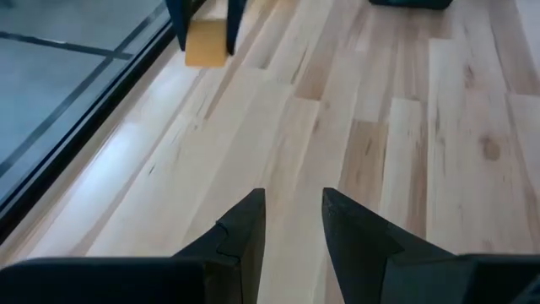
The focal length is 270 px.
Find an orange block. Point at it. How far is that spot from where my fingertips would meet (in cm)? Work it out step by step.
Where the fingertips would meet: at (297, 202), depth ≈ 11.0 cm
Orange block: at (207, 33), depth ≈ 21.8 cm
Ahead = object depth - fingertip depth = 21.8 - 11.0 = 10.8 cm
Right of the fingertips ≈ -6.2 cm
Down from the fingertips ≈ -11.6 cm
Straight-line distance = √(ahead² + right² + down²) = √(10.8² + (-6.2)² + (-11.6)²) = 17.0 cm
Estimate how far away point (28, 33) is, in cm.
218.5
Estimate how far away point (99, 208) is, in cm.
29.2
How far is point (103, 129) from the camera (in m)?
0.35
